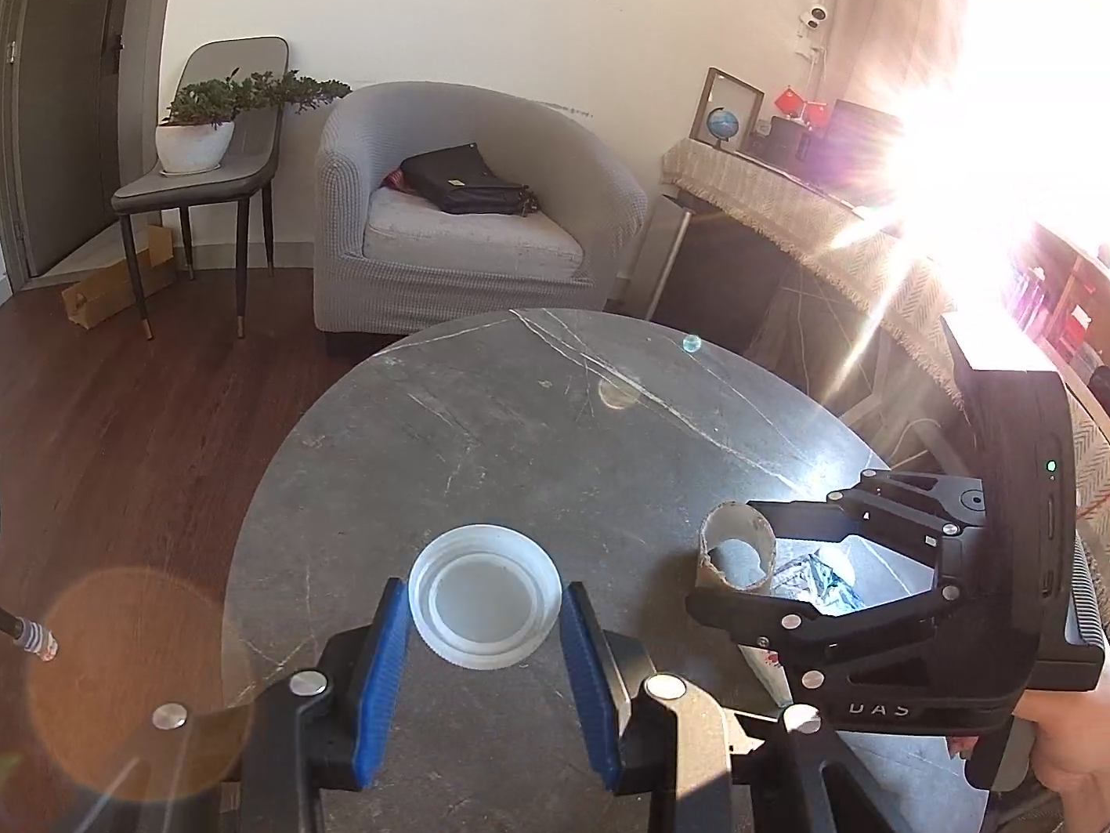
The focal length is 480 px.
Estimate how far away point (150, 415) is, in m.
0.878
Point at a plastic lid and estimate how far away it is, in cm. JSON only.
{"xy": [485, 607], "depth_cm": 12.3}
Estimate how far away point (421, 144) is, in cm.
109.8
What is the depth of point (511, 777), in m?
0.129
